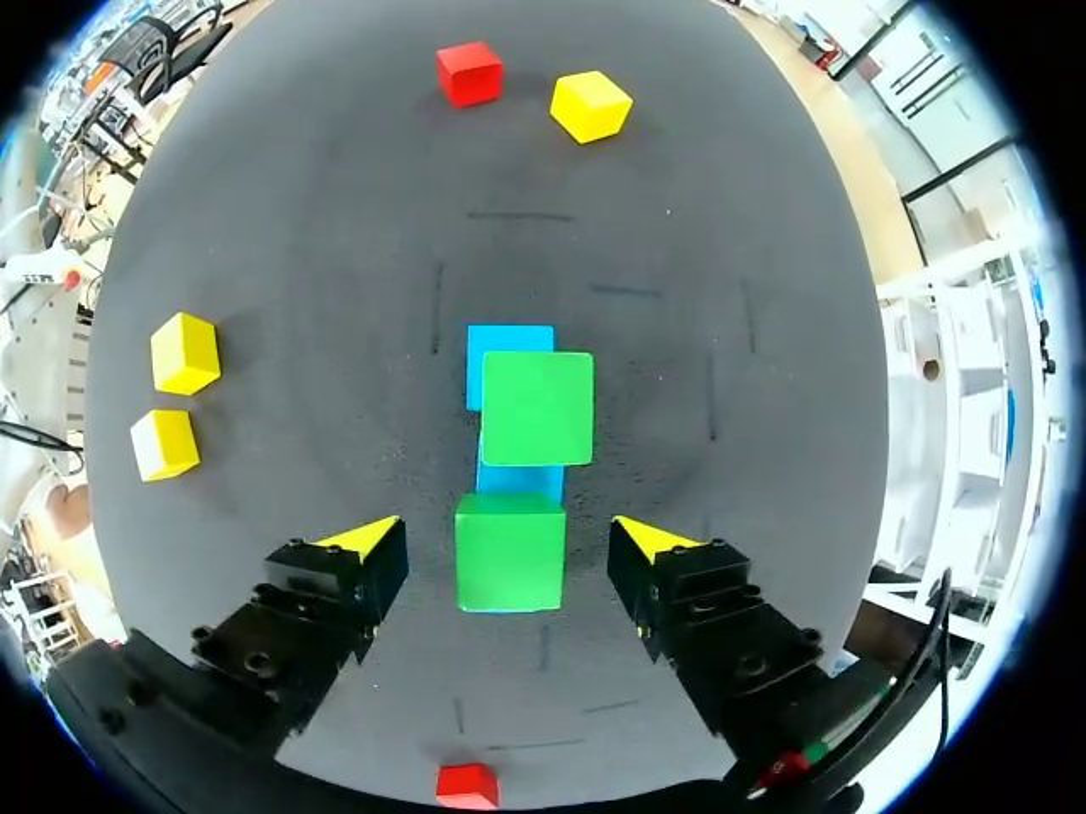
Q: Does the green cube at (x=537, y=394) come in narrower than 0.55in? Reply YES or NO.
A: NO
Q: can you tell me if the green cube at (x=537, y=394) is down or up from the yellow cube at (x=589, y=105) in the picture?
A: down
